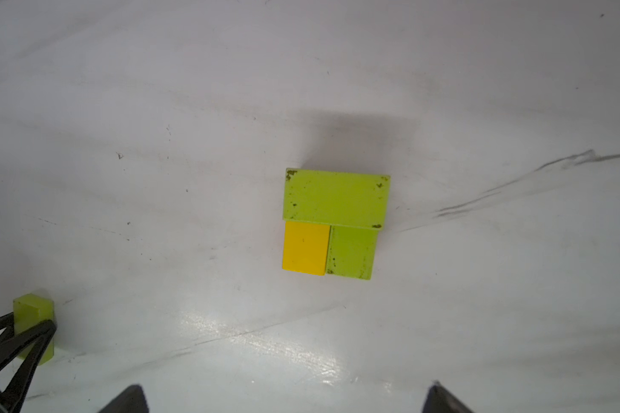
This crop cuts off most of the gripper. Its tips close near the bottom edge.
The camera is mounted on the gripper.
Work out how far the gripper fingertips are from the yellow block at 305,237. 4.4 inches
